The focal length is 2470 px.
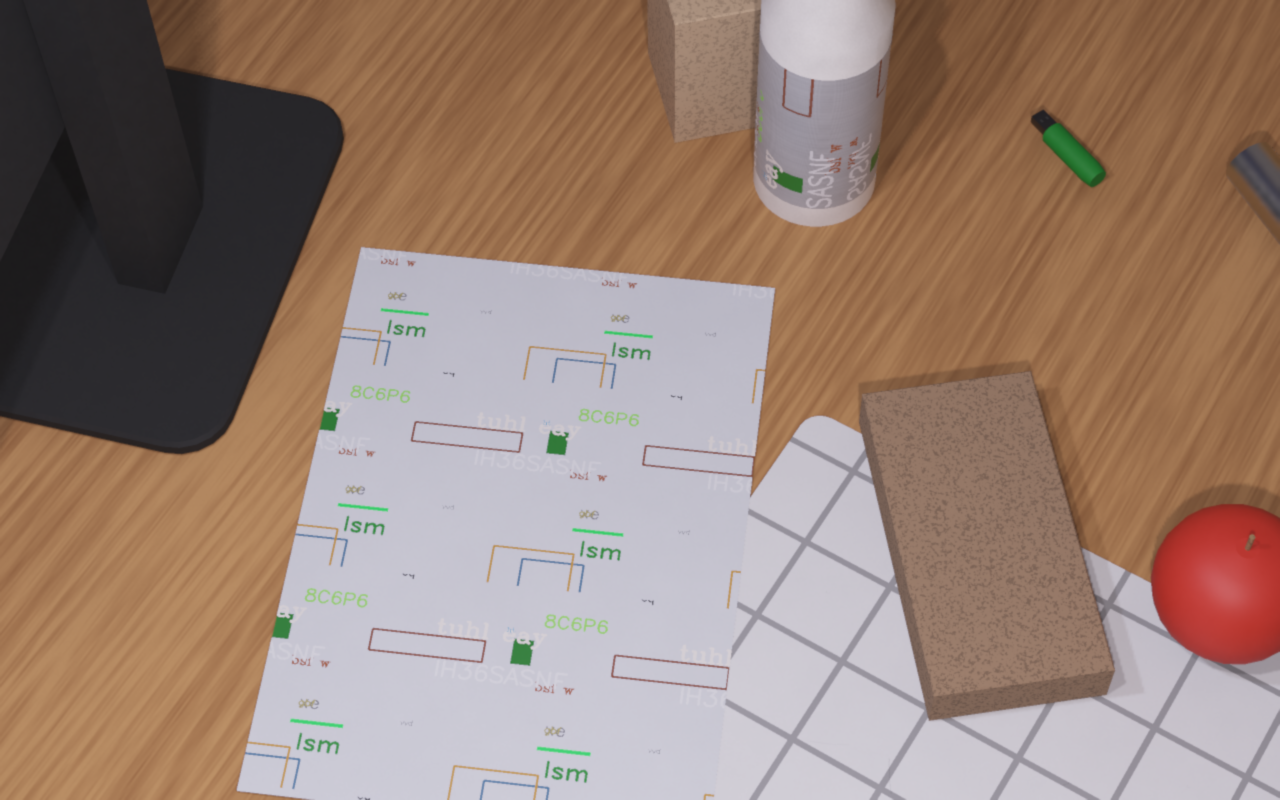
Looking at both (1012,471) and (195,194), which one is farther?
(195,194)

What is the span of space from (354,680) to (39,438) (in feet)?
0.679

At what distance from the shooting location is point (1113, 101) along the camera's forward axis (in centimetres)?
129.6

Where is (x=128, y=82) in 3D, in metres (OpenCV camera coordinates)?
(-0.232, -0.144, 1.119)

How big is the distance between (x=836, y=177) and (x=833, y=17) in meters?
0.112

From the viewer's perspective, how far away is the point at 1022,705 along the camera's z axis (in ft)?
3.636

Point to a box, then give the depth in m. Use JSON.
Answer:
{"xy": [983, 547], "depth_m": 1.123}

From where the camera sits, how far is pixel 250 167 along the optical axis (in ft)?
4.156

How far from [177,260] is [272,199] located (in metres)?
0.059

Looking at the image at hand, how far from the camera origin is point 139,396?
119.4cm

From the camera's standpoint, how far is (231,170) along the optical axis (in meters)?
1.266

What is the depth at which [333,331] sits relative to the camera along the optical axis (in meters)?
1.225

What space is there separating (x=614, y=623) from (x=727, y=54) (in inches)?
11.70

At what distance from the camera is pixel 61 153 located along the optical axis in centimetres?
127.3

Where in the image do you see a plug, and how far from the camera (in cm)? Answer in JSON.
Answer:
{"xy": [1068, 149], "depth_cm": 126.5}

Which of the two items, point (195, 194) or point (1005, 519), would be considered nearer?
point (1005, 519)

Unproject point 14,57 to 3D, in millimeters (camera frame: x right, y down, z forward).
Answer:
(-268, -147, 1057)

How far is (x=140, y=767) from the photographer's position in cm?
110.2

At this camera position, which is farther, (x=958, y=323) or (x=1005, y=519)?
(x=958, y=323)
